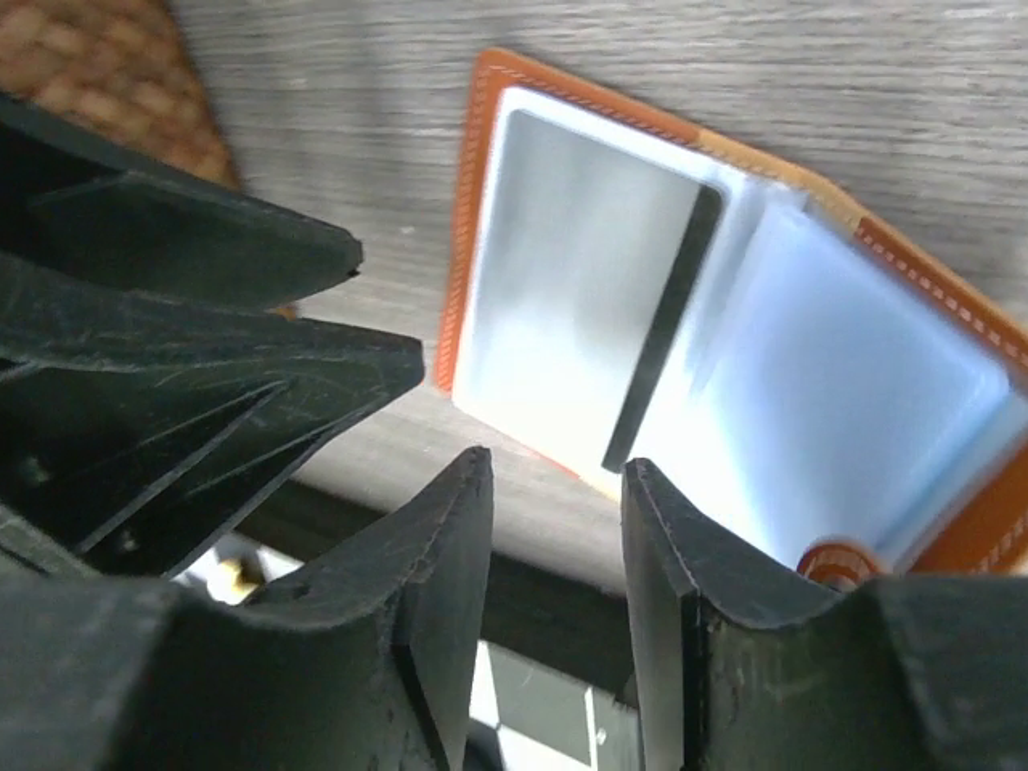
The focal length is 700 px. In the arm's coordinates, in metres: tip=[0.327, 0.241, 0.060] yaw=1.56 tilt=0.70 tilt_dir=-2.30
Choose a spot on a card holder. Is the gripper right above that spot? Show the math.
Card holder: at (704, 325)
Going straight down, the gripper lands at: (636, 400)
Offset right in the image ~ 0.017 m
Offset up in the image ~ 0.024 m
Image right, in the arm's axes = (cos(yaw), sin(yaw)) = (cos(1.56), sin(1.56)) = (0.011, 1.000)
Image up, in the arm's axes = (-sin(yaw), cos(yaw)) = (-1.000, 0.011)
Move = offset right * image right + offset up * image up = 0.017 * (0.011, 1.000) + 0.024 * (-1.000, 0.011) = (-0.024, 0.017) m
Target = tip + move = (0.327, 0.241) + (-0.024, 0.017) = (0.303, 0.258) m
Length of the move = sqrt((-0.024)**2 + 0.017**2) = 0.029 m
Lined up (within 0.02 m)? 0.029 >= 0.02, so no
